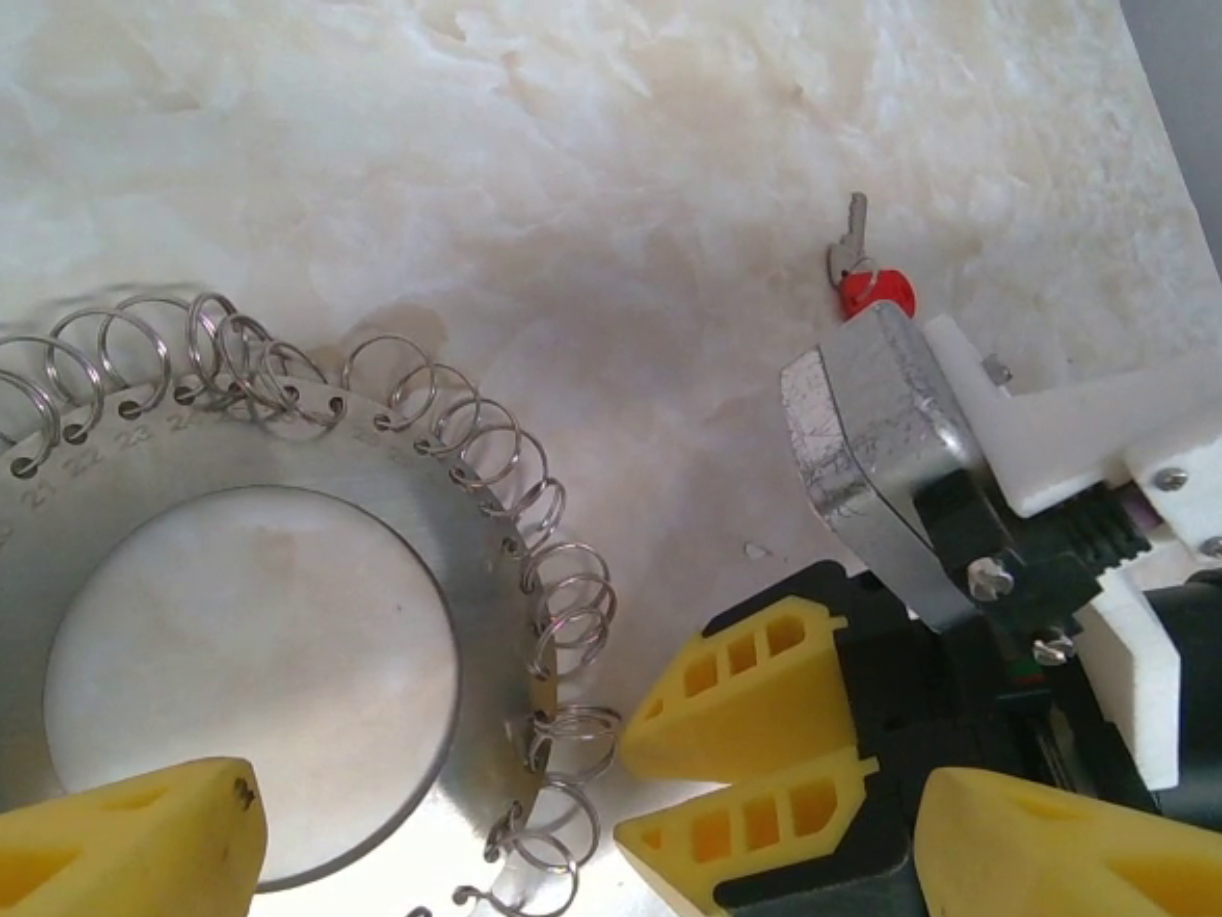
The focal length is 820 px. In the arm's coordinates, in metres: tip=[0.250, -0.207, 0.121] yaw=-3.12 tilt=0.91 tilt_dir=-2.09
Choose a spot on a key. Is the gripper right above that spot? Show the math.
Key: at (869, 283)
Spot straight below the gripper: (322, 774)
Offset right in the image ≈ 0.188 m
Offset up in the image ≈ 0.180 m
Image right, in the arm's axes = (cos(yaw), sin(yaw)) = (cos(-3.12), sin(-3.12)) = (-1.000, -0.022)
Image up, in the arm's axes = (-sin(yaw), cos(yaw)) = (0.022, -1.000)
Move = offset right * image right + offset up * image up = 0.188 * (-1.000, -0.022) + 0.180 * (0.022, -1.000) = (-0.184, -0.184) m
Goal = tip + move = (0.250, -0.207) + (-0.184, -0.184) = (0.066, -0.391) m
Length of the move = sqrt((-0.184)^2 + (-0.184)^2) = 0.260 m
Lined up (within 0.02 m)? 0.260 >= 0.02, so no
